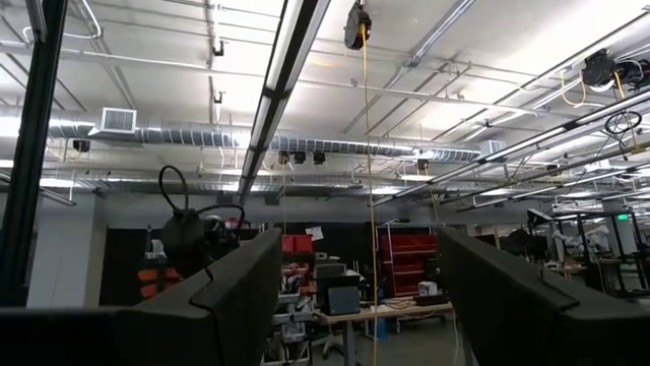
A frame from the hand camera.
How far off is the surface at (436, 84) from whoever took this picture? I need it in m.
3.362 meters.
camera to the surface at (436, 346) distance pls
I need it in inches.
150.5 inches.
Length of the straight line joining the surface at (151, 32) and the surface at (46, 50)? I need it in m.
2.174 meters.
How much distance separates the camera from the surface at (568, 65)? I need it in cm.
307.7 centimeters.
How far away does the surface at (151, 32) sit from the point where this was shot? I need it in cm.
253.9 centimeters.
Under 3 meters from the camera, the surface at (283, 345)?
Yes.
